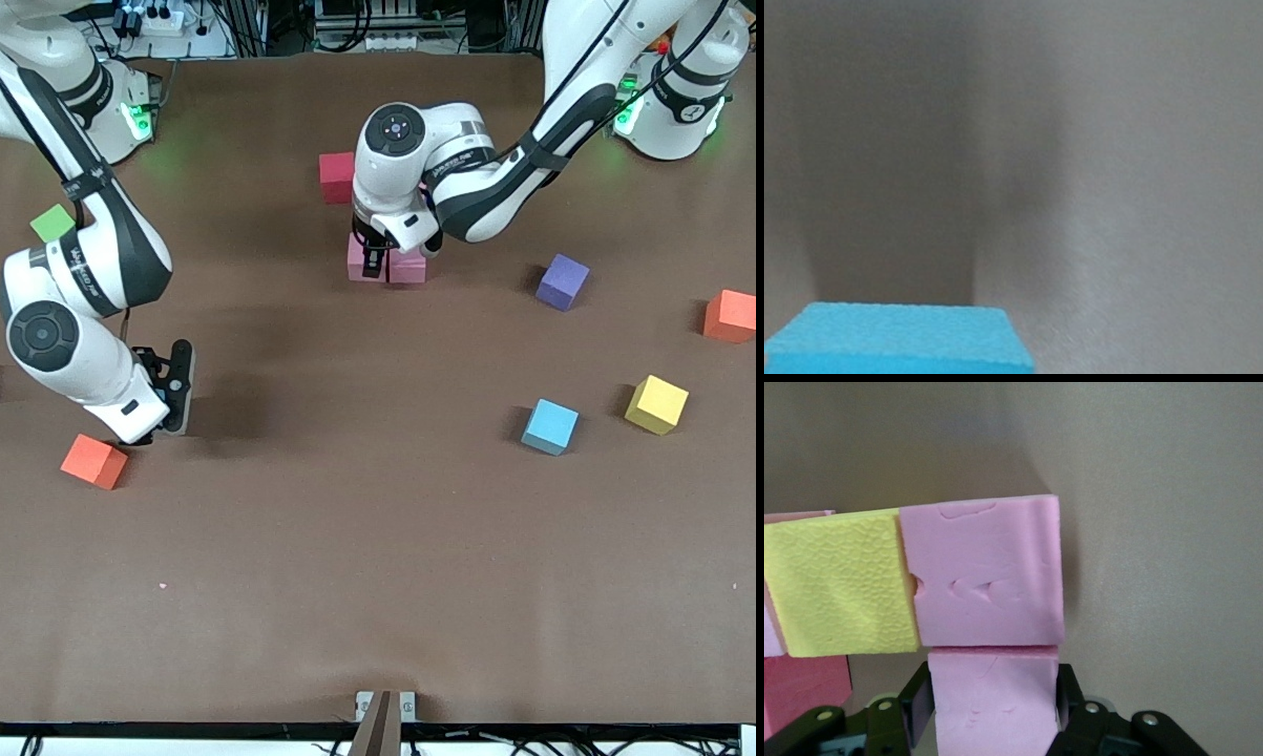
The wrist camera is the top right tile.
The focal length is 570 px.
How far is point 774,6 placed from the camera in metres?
0.21

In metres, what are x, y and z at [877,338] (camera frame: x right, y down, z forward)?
(-0.031, 0.034, 0.123)

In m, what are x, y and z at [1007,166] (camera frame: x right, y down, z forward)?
(-0.003, -0.007, 0.218)

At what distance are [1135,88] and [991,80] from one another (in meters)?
0.05

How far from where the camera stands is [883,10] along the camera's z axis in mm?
213

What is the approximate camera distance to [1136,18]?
21.8 centimetres

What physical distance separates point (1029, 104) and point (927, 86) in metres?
0.04

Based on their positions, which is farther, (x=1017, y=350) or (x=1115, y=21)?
(x=1115, y=21)

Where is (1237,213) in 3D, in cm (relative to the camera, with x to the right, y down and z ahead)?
(8.3, 1.0, 22.3)

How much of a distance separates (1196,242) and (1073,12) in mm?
97

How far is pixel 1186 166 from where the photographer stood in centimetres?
22.2

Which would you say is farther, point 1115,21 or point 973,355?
point 1115,21

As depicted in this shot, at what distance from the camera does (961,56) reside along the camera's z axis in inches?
8.48

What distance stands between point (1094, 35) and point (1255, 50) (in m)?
0.06

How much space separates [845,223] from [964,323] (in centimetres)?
8.8

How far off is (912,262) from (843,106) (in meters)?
0.07

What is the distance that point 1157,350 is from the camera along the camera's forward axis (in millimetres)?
224

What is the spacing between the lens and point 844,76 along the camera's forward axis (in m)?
0.21

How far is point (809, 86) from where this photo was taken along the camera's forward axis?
213mm

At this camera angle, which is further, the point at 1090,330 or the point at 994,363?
the point at 1090,330

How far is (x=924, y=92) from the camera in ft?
0.71
